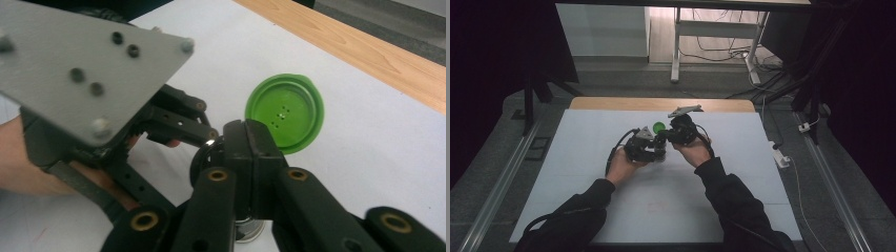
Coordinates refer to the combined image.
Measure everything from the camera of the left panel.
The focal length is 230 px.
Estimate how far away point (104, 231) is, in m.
0.20
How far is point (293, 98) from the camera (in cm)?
11.9
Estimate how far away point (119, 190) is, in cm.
10.4
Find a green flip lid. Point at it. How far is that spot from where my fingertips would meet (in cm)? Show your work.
Where the fingertips would meet: pixel (240, 138), depth ≈ 11.2 cm
Green flip lid: pixel (286, 113), depth ≈ 12.1 cm
Ahead = object depth - fingertip depth = 12.1 - 11.2 = 0.9 cm
Right of the fingertips ≈ 2.5 cm
Down from the fingertips ≈ -1.3 cm
Distance = sqrt(ahead^2 + right^2 + down^2) = sqrt(0.9^2 + 2.5^2 + (-1.3)^2) = 3.0 cm
